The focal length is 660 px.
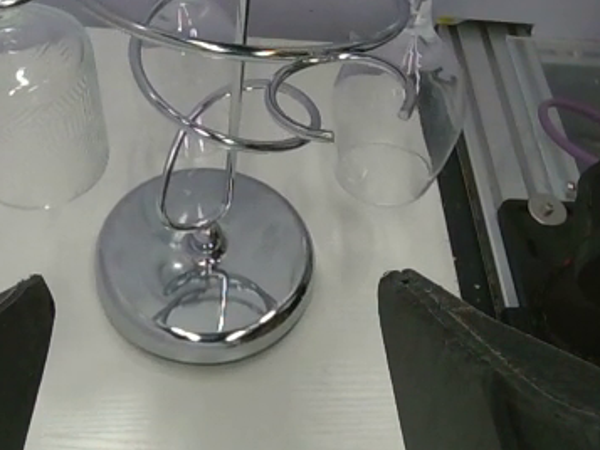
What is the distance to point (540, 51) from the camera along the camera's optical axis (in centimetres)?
63.3

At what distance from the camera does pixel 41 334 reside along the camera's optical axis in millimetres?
139

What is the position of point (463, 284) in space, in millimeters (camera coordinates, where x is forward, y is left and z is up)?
(484, -115, -42)

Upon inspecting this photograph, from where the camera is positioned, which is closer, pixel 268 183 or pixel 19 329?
pixel 19 329

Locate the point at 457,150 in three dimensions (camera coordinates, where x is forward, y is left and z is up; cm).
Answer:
(56.3, -13.1, 6.3)

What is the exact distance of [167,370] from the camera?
408 mm

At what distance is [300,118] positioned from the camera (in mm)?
544

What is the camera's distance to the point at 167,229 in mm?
440

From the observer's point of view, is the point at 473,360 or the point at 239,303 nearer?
the point at 473,360

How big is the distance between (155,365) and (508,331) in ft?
1.094

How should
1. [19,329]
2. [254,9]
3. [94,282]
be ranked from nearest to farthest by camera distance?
[19,329], [94,282], [254,9]

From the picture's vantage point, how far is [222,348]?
0.405 meters

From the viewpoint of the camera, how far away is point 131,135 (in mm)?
505

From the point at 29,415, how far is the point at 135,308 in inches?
10.94

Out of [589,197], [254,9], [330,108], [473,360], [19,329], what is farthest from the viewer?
[254,9]

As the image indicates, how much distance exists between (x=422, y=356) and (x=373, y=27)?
0.556 m

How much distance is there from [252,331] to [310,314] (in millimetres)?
50

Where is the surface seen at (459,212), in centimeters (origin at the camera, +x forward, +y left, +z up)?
(52.1, -12.2, 1.0)

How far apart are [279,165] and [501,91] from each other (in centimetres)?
22.2

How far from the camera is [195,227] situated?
0.429m

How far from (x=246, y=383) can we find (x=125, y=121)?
0.759 feet

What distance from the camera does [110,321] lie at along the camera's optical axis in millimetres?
418

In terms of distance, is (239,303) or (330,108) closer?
(239,303)
